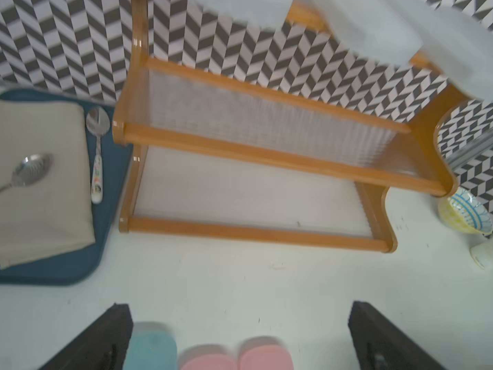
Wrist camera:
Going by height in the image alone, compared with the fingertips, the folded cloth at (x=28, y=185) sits higher.
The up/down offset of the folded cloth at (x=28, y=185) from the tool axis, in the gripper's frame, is 7.6 centimeters down.
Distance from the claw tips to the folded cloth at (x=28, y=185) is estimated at 39.1 centimeters.
